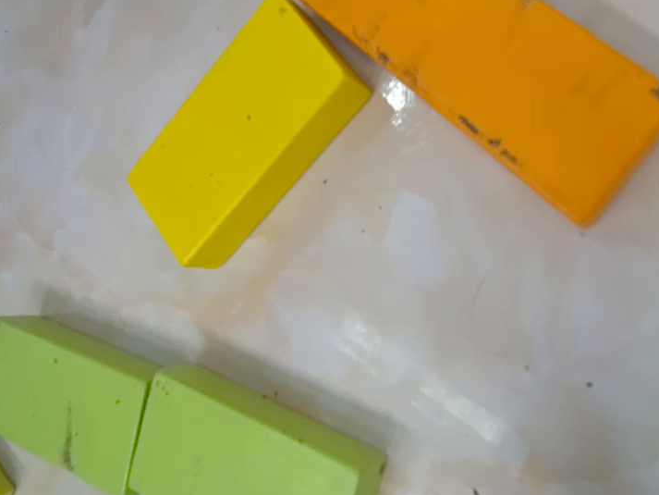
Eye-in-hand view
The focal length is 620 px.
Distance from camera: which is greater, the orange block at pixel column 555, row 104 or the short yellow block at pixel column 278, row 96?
The short yellow block.
